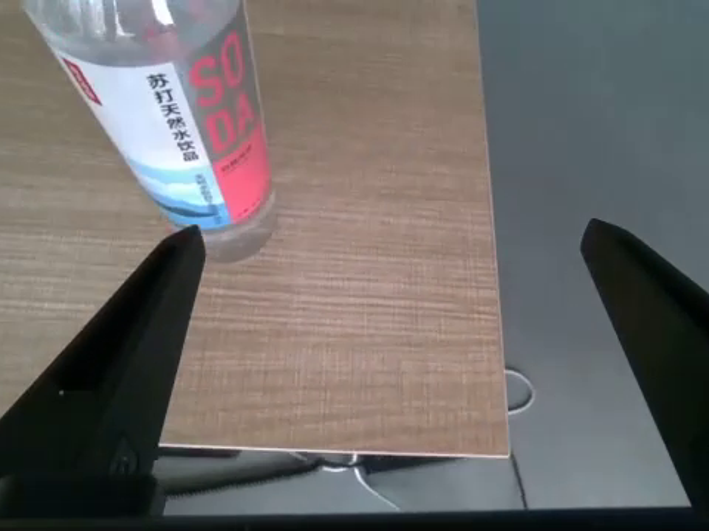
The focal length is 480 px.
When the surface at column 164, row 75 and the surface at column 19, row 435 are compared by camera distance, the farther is the surface at column 164, row 75.
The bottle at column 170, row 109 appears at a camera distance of 155 millimeters.
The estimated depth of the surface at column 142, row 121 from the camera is 158 millimeters.
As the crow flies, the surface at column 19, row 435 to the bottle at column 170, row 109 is 115 millimeters.
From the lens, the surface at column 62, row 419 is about 73 millimeters away.
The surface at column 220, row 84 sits 159 millimeters from the camera.
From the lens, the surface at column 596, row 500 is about 897 millimeters away.
